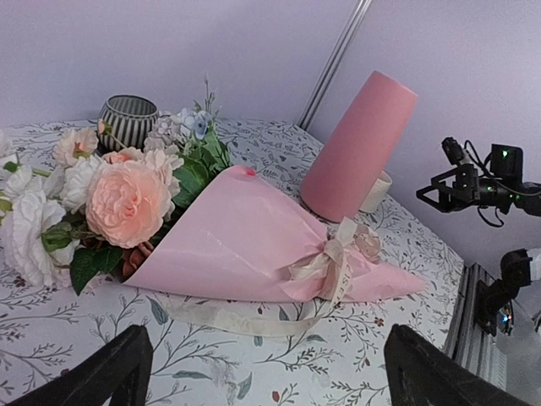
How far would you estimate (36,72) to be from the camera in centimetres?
33.9

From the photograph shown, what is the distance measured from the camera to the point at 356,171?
1.528ft

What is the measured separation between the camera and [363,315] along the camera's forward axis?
1.190ft

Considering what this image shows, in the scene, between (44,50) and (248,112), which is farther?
(248,112)

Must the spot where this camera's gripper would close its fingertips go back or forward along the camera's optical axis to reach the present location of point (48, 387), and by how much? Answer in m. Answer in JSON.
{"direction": "back", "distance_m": 0.046}

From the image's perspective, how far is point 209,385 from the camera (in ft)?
0.71

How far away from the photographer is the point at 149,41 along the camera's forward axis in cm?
45.9

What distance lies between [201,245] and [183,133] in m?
0.15

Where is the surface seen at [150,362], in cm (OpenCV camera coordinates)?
(-4.5, 6.2, 9.2)

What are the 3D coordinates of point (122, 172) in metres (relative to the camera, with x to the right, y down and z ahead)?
(-0.119, -0.022, 0.214)

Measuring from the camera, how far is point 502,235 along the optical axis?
24.69 inches

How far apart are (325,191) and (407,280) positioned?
0.673 feet

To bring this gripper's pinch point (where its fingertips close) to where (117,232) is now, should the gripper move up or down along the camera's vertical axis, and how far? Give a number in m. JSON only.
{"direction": "up", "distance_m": 0.025}

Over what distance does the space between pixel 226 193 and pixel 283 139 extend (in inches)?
20.07

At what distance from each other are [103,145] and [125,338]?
1.279 feet

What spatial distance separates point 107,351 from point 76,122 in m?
0.53

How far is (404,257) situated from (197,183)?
443 millimetres

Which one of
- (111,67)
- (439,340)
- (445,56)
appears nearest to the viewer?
(439,340)

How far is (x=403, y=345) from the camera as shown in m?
0.08

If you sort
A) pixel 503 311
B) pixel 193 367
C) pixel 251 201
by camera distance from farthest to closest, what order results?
pixel 503 311
pixel 251 201
pixel 193 367

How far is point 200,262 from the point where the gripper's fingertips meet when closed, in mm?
167

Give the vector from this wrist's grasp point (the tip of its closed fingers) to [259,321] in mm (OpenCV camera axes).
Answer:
(-9, 81, 201)

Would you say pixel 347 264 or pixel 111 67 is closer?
pixel 347 264

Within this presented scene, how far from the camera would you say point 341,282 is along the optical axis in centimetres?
31.2

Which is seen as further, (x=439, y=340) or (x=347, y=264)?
(x=439, y=340)

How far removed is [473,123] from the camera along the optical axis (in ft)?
2.10

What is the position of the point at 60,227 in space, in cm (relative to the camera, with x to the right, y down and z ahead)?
(-15.7, 2.1, 17.8)
